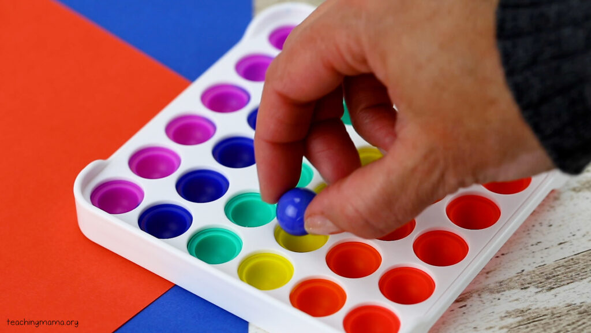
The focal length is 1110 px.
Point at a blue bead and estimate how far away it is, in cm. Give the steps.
Position in the image: (294, 210)
Edge pixels: (288, 233), (299, 188)
Size in pixels = sqrt((299 - 288)^2 + (233 - 188)^2) = 46 px
Actual size: about 1.5 cm
Depth = focal length * actual size / size in pixels = 1110 * 1.5 / 46 = 36.2 cm
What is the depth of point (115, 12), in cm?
48.6
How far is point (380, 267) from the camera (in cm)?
36.4
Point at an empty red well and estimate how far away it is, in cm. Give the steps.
Position in the image: (472, 212)
Edge pixels: (445, 210), (500, 214)
Size in pixels = sqrt((500 - 445)^2 + (214 - 210)^2) = 55 px
Actual size: about 1.9 cm
Depth = focal length * actual size / size in pixels = 1110 * 1.9 / 55 = 38.3 cm
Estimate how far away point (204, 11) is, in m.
0.49
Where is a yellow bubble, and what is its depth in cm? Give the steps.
Position in the image: (265, 270)
Edge pixels: (238, 270), (293, 271)
Size in pixels = sqrt((293 - 238)^2 + (271 - 270)^2) = 55 px
Actual size: about 1.8 cm
Depth = focal length * actual size / size in pixels = 1110 * 1.8 / 55 = 36.3 cm
